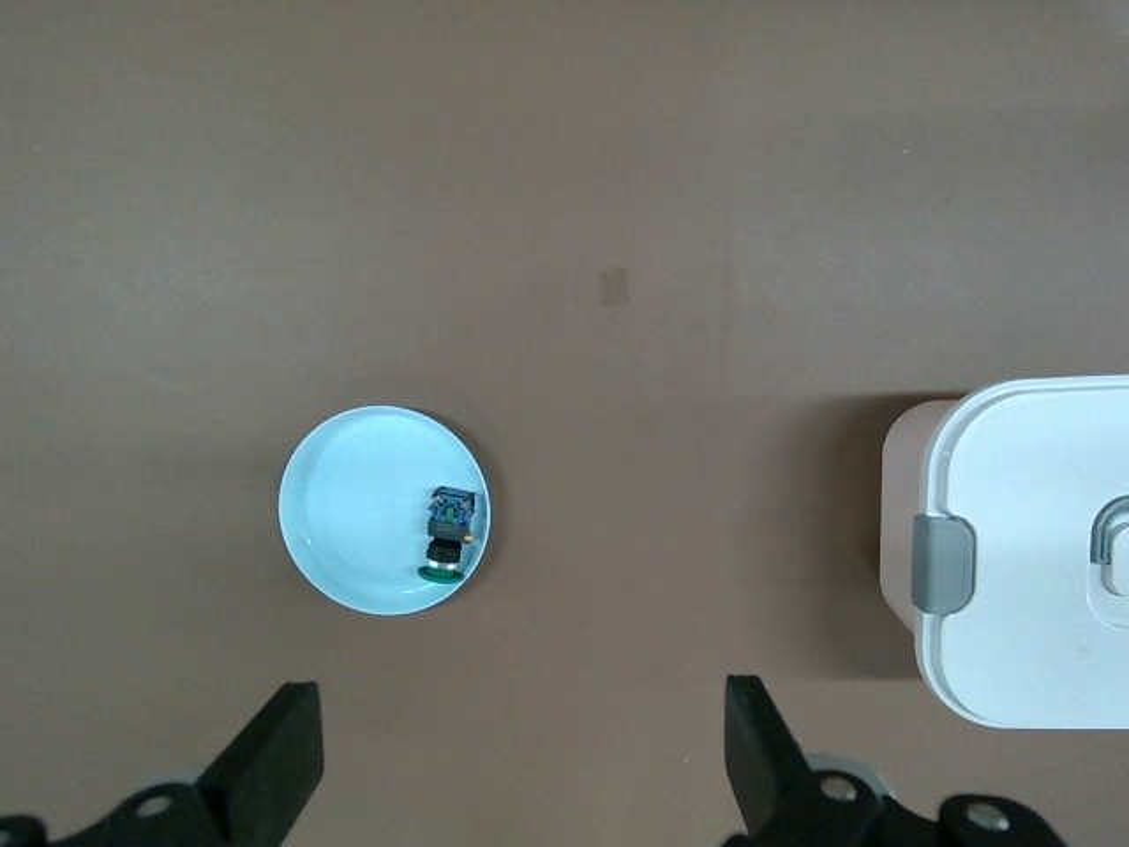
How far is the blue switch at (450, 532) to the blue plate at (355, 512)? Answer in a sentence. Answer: I get 9.6 centimetres.
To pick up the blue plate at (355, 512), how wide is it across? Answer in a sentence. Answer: My estimate is 18.5 centimetres.
